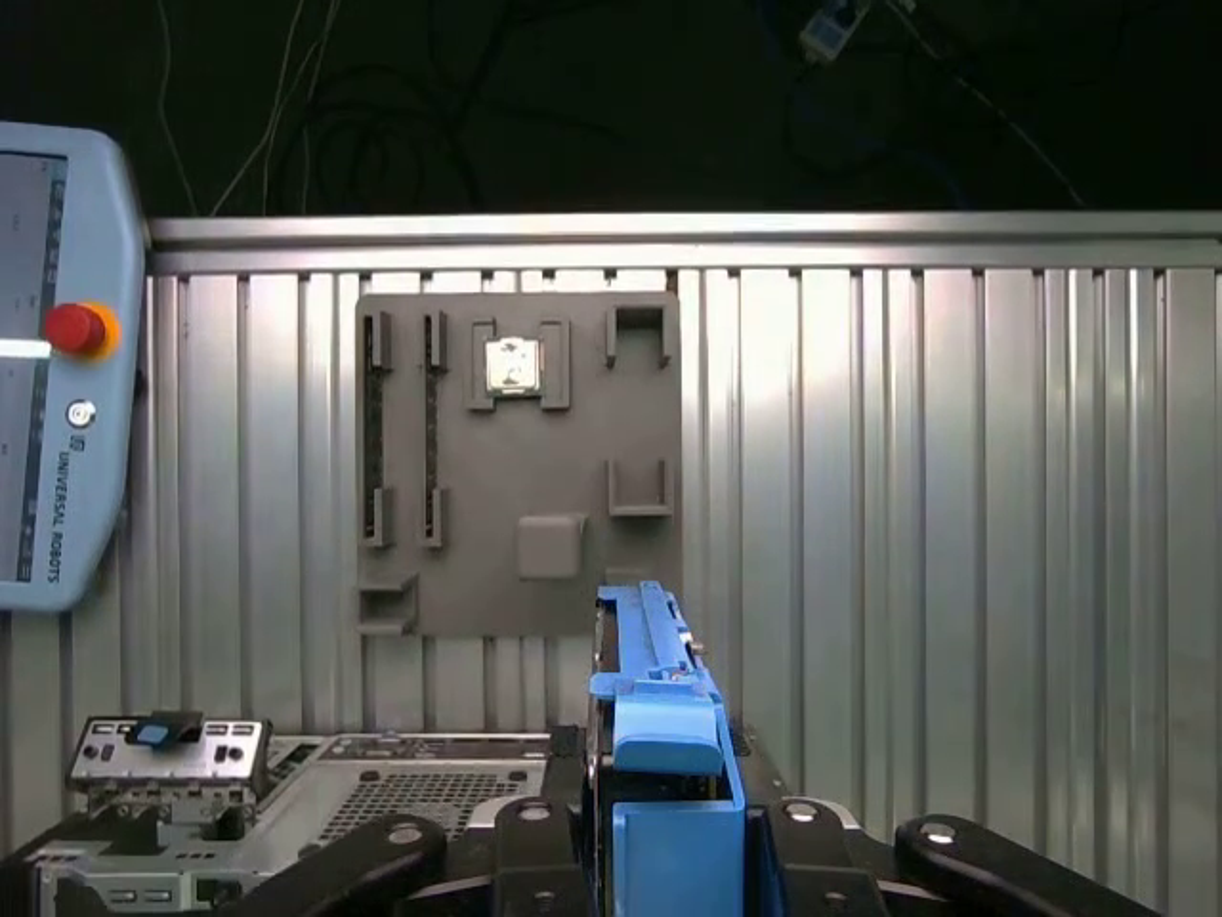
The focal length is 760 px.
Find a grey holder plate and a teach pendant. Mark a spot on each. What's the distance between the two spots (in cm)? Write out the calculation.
Grey holder plate: pixel (518, 469), depth ≈ 47.9 cm
Teach pendant: pixel (48, 365), depth ≈ 45.5 cm
Gap across the image ≈ 29.1 cm
Depth gap = 47.9 - 45.5 = 2.4 cm
Total distance = √(gap across the image² + depth gap²) = √(29.1² + 2.4²) = 29.2 cm
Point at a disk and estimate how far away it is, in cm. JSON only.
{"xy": [653, 713], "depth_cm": 13.1}
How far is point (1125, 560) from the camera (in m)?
0.492
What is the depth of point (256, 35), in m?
1.332
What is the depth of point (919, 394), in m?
0.491
